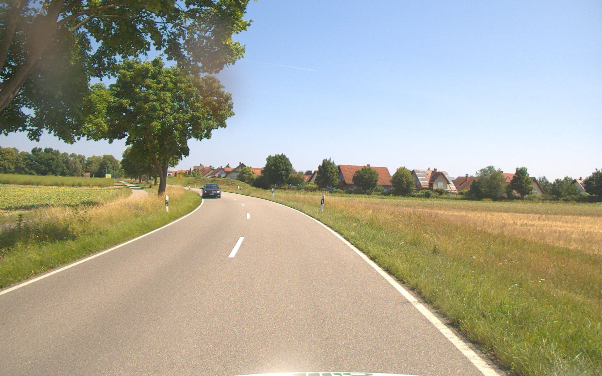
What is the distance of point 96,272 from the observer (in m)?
8.70

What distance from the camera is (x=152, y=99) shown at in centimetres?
3575

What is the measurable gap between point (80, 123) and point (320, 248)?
8762 mm

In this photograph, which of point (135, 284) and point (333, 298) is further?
point (135, 284)

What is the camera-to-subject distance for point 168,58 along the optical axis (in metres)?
14.5

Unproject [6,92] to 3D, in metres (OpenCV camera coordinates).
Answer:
(-6.55, -1.93, 11.06)

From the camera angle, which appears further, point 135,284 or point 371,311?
point 135,284

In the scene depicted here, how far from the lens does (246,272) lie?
8908 millimetres

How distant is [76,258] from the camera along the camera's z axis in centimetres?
1020

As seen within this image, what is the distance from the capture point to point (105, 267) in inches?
367

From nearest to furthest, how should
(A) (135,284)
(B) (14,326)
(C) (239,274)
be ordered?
(B) (14,326) → (A) (135,284) → (C) (239,274)

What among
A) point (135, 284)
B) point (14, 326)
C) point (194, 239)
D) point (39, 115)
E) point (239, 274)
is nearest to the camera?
point (14, 326)

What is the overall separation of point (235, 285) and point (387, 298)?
7.49ft

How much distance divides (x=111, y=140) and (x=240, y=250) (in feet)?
102

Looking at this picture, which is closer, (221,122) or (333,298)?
(333,298)

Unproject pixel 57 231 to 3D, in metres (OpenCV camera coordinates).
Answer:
(-6.68, 1.18, 13.62)

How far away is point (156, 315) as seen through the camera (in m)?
5.98

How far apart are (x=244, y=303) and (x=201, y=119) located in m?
31.2

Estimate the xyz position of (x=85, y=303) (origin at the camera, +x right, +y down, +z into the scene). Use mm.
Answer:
(-2848, 1461, 6532)

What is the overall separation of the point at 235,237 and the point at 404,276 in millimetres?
7326

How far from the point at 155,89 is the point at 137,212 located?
53.7ft

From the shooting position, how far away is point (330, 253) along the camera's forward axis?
447 inches

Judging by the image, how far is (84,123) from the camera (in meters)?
15.8
